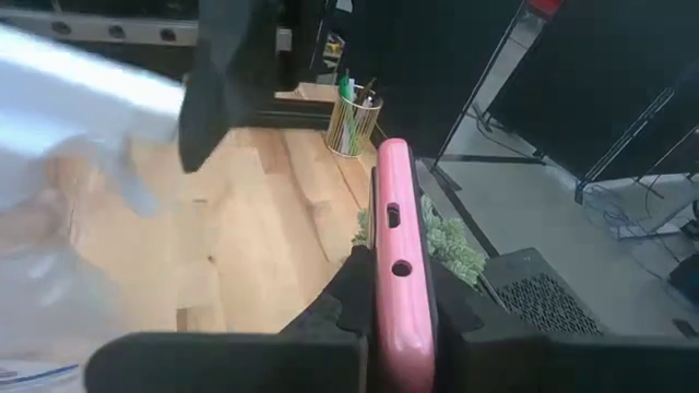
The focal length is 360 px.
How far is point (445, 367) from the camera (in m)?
0.06
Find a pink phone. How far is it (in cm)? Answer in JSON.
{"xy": [406, 310], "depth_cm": 6.4}
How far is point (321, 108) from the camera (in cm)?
70.4
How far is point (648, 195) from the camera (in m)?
2.57
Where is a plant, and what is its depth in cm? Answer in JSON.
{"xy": [462, 260], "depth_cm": 32.6}
